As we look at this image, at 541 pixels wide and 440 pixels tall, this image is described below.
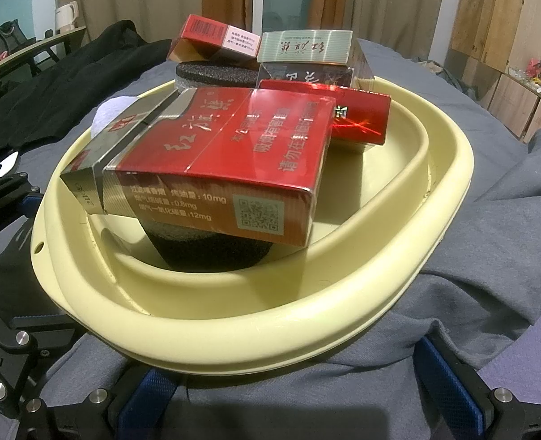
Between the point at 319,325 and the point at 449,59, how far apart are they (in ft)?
7.224

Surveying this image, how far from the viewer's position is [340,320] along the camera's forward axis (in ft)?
0.192

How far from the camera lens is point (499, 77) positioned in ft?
3.611

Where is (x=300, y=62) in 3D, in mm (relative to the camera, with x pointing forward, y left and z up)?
(161, -17, 104)

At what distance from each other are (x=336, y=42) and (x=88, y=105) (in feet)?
1.459

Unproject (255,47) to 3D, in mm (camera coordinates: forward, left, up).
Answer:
(203, 17, 147)

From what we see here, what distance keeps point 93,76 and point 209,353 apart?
22.52 inches

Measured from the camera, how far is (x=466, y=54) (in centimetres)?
126.7

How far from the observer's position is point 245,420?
83mm

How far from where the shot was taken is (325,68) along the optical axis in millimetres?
158

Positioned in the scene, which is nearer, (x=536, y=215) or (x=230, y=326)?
(x=230, y=326)

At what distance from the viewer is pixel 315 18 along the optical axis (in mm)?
1347

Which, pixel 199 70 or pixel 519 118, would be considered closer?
pixel 199 70

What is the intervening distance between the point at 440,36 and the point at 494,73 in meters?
0.467

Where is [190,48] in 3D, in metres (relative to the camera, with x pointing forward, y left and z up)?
(0.191, 0.069, 0.143)

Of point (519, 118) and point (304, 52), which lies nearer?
point (304, 52)

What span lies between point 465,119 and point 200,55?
274 mm

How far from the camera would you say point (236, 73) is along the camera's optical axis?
20.0 cm

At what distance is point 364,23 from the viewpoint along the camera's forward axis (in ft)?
4.310

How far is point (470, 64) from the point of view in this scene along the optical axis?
4.183 ft

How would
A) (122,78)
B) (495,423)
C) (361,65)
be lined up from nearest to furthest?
1. (495,423)
2. (361,65)
3. (122,78)

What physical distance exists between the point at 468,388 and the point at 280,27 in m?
1.908

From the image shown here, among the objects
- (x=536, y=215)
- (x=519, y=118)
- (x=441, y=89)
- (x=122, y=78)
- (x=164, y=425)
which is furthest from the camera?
(x=519, y=118)
